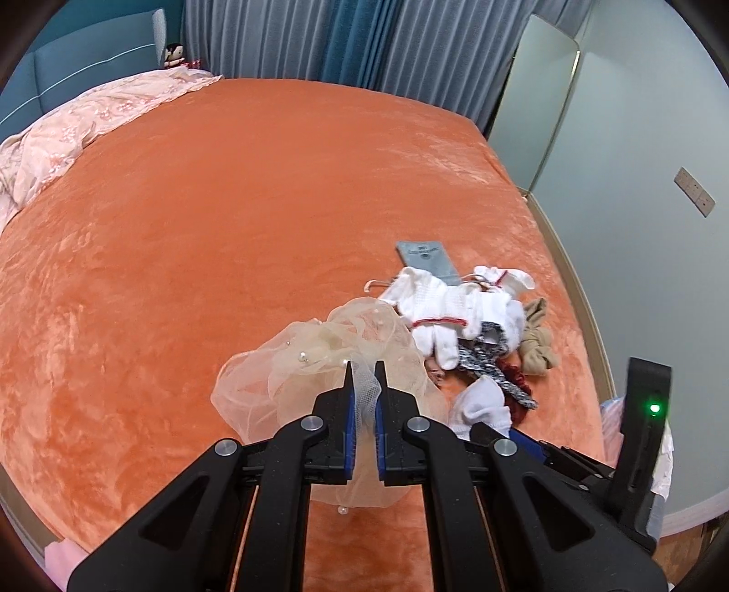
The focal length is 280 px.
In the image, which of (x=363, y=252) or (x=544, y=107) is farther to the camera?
(x=544, y=107)

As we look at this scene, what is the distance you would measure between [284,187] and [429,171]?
1.112ft

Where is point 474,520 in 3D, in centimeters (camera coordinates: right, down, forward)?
(2.4, 4.8, 4.3)

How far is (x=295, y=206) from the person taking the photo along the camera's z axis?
425mm

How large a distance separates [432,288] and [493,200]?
0.413 metres

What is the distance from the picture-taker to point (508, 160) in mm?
1713

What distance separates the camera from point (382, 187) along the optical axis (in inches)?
19.93

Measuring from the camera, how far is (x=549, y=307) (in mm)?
395

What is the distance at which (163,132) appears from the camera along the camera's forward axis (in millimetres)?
577

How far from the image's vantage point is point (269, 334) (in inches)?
11.19

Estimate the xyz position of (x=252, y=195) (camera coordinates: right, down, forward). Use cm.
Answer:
(-18.9, -17.1, 42.7)

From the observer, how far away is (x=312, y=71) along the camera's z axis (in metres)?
1.379

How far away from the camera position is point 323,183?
0.479 meters

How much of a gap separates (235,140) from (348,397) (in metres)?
0.695

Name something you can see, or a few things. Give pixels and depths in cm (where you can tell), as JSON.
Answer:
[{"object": "white bag", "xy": [665, 446]}, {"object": "pink quilt", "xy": [82, 123]}, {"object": "orange bed", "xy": [228, 228], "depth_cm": 36.9}]

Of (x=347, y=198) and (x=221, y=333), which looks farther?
(x=347, y=198)

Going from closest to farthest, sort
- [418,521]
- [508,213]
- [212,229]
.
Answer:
[418,521] < [212,229] < [508,213]

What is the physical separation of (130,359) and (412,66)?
1.952m
